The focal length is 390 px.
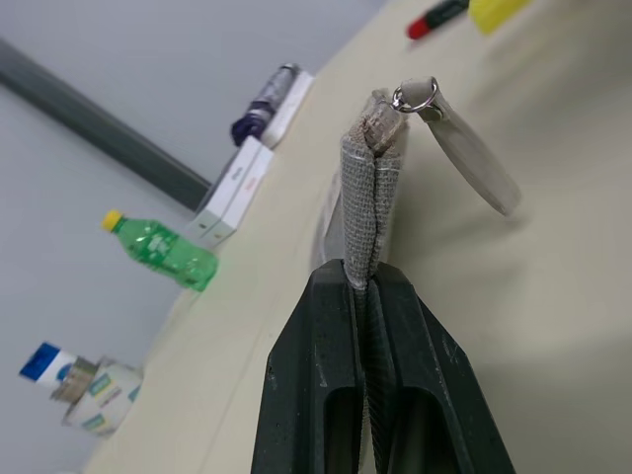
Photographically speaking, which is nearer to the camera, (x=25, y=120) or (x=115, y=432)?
(x=115, y=432)

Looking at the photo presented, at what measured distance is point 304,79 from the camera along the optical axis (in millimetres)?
741

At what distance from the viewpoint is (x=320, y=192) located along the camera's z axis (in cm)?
37.1

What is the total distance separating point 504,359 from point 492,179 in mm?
58

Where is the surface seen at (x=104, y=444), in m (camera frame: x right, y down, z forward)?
(-0.263, 0.257, 0.481)

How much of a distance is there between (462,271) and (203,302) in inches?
15.25

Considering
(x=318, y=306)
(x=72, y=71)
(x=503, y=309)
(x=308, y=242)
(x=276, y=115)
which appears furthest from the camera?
(x=72, y=71)

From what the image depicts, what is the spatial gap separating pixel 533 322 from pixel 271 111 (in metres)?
0.622

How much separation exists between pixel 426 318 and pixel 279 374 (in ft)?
0.092

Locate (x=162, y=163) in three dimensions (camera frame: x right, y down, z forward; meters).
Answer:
(-0.346, -0.173, 0.880)

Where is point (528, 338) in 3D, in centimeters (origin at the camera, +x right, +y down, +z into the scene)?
(6.6, 3.1, 11.9)

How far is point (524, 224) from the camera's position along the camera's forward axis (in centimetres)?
14.6

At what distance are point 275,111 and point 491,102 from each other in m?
0.513

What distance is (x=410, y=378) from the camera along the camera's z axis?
6.1 centimetres

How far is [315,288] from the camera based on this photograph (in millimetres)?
75

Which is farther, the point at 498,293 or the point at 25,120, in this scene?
the point at 25,120

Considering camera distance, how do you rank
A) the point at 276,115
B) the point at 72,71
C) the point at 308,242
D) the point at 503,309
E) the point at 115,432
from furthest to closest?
the point at 72,71 → the point at 276,115 → the point at 115,432 → the point at 308,242 → the point at 503,309

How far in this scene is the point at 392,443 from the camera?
0.065m

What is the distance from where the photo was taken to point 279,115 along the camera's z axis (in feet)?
2.218

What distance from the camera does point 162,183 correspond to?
0.895 meters

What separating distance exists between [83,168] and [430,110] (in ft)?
3.025

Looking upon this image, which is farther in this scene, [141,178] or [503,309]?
[141,178]

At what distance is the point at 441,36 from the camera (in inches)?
13.55
